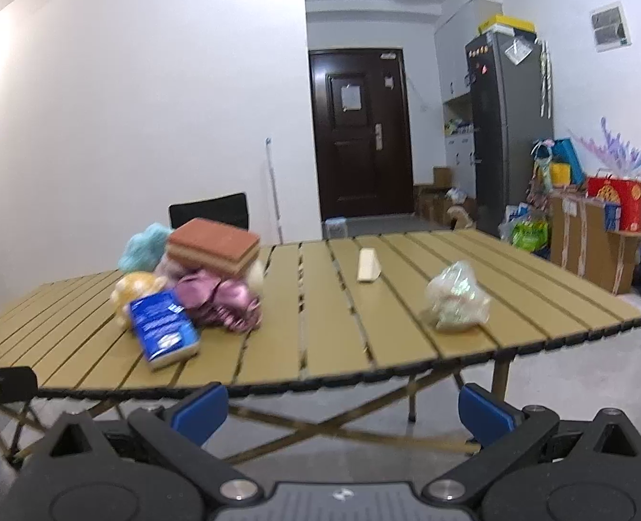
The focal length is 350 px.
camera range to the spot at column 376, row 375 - 0.27 m
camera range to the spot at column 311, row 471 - 0.72 m
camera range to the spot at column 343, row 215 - 4.24 m
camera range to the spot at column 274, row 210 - 1.95 m
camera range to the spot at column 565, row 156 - 2.01 m
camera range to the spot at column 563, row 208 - 1.67 m
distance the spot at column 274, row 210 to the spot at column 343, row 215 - 2.37 m
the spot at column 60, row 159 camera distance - 1.77 m
